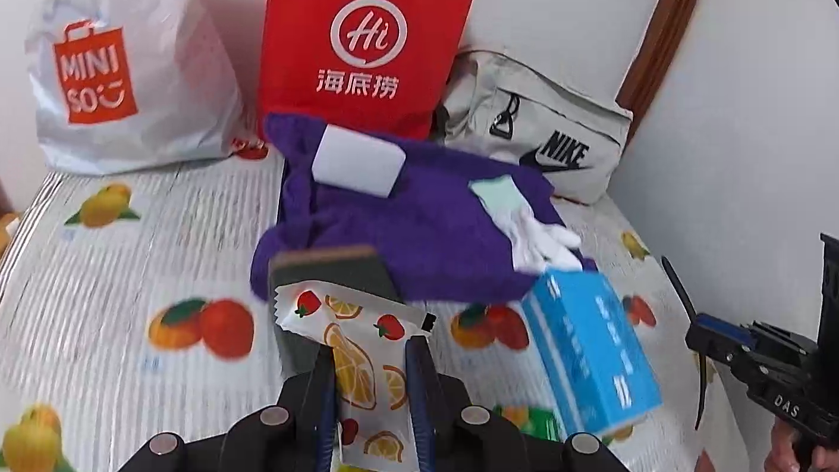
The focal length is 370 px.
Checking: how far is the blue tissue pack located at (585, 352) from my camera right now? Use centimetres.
25.2
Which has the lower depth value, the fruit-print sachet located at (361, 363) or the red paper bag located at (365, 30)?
fruit-print sachet
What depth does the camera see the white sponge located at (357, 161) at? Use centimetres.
34.7
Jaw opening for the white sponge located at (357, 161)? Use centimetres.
5.6
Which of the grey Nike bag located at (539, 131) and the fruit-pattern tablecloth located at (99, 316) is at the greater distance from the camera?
grey Nike bag
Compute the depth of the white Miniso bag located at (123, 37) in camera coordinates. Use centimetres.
21.0
